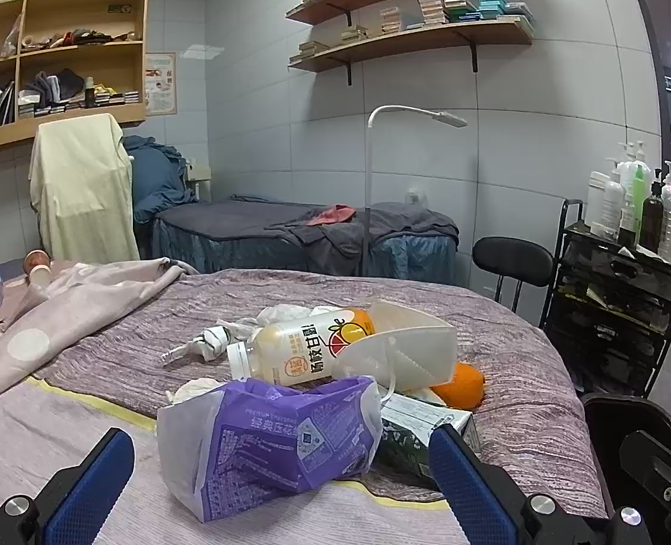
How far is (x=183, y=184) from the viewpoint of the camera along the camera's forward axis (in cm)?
254.8

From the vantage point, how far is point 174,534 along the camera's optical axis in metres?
0.161

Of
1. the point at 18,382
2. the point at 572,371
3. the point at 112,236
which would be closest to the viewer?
the point at 18,382

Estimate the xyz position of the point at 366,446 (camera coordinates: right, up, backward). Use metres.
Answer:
(0.025, -0.123, -0.241)

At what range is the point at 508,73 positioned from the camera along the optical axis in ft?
3.695

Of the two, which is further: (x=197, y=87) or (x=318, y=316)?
(x=197, y=87)

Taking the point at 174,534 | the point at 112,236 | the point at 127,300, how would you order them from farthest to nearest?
the point at 112,236 > the point at 127,300 > the point at 174,534

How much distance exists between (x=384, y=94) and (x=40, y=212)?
1.623 meters

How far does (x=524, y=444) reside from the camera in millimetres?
246

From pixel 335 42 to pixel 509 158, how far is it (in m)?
0.974

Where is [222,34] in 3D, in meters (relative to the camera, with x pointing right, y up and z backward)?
(-0.818, 2.007, -2.430)

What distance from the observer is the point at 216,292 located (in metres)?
0.646

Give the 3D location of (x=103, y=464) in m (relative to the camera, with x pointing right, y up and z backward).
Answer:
(-0.061, -0.050, -0.073)

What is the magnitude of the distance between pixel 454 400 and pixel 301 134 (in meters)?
1.981

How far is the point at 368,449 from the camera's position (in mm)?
240

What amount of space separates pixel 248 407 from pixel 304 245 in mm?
861

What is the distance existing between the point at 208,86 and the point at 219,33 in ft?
1.644

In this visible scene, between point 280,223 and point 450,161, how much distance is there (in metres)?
0.760

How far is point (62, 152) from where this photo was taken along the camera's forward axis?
122.2cm

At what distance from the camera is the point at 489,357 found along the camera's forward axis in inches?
15.20

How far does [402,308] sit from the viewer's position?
332mm

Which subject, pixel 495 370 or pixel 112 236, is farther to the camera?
pixel 112 236

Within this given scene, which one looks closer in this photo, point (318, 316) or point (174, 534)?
point (174, 534)
